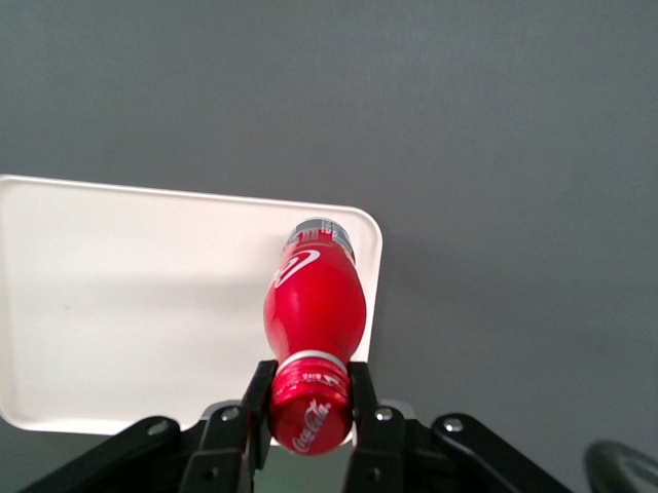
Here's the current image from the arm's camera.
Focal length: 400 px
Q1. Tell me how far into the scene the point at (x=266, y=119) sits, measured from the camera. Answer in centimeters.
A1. ~37.2 centimeters.

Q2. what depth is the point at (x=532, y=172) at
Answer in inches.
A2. ~15.7 inches.

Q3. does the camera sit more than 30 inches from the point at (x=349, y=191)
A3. Nope.

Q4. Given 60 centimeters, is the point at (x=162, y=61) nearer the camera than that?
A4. Yep.

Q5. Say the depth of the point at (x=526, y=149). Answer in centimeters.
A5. ~39.3 centimeters.

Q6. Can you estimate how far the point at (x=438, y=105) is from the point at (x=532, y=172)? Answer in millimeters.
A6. ~118 millimeters.

